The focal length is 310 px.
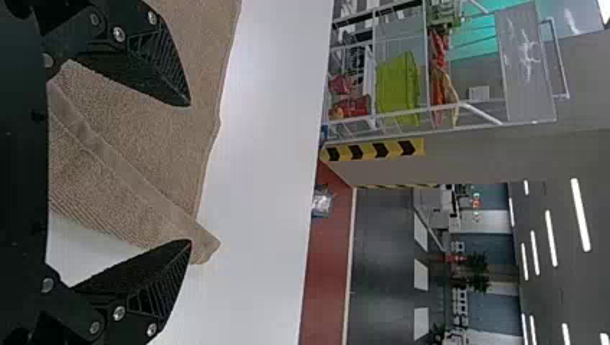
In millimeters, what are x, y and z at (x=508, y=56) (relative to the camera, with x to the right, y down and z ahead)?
(1034, -596, 1610)

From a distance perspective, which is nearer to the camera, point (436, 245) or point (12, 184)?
point (12, 184)

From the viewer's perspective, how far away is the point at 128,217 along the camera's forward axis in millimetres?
261

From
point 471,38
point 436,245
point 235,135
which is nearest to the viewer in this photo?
point 235,135

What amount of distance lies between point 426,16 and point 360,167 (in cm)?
122.5

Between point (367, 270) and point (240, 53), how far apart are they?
3.436 meters

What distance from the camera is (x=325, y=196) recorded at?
222.8cm

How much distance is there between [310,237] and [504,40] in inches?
67.10

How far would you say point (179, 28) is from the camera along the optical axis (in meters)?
0.342

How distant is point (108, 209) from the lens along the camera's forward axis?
9.73 inches

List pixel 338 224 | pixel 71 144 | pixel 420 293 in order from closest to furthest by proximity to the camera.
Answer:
pixel 71 144
pixel 338 224
pixel 420 293

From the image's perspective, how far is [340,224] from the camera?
2.856m

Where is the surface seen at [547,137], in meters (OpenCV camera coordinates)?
(1.411, -0.201, 1.837)

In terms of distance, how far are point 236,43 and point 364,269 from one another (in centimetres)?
332.4

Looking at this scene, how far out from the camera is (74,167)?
0.227 metres

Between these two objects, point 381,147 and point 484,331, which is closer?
point 381,147

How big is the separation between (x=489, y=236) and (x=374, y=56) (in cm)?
1239.3

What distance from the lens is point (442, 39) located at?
1704 millimetres

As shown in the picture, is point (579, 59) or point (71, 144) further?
point (579, 59)

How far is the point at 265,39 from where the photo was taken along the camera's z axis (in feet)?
1.653

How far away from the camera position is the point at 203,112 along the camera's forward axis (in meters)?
0.354

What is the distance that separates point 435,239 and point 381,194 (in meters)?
6.211

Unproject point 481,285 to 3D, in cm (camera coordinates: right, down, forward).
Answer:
(689.2, 459.6, 1245.8)
